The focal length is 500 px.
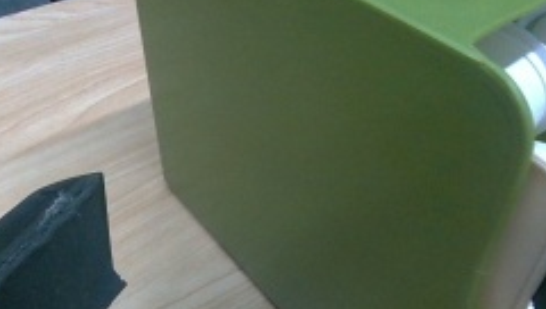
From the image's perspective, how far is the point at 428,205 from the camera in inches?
3.85

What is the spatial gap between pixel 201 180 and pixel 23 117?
0.428 feet

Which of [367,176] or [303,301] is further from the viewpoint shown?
[303,301]

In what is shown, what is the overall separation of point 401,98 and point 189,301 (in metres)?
0.128

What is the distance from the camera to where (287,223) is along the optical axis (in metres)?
0.149

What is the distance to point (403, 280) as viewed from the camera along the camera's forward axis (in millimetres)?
114

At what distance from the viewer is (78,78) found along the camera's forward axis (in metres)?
0.291

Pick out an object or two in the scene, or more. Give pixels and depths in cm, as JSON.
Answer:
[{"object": "white loop handle", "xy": [526, 289], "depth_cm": 8.4}, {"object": "sleeve", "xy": [324, 153], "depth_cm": 12.0}]

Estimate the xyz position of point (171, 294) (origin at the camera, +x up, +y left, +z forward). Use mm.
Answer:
(-54, 39, 188)

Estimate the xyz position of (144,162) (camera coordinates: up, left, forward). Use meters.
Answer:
(-0.004, 0.063, 0.242)

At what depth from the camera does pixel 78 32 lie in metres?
0.328

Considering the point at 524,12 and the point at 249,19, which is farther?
the point at 249,19

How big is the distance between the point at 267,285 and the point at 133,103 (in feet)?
0.468

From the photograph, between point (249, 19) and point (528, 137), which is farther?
point (249, 19)

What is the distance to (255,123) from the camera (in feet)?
0.459

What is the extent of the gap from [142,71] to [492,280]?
25.0 cm

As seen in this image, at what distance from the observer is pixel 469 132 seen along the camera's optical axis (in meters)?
0.083

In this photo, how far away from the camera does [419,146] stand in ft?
0.309
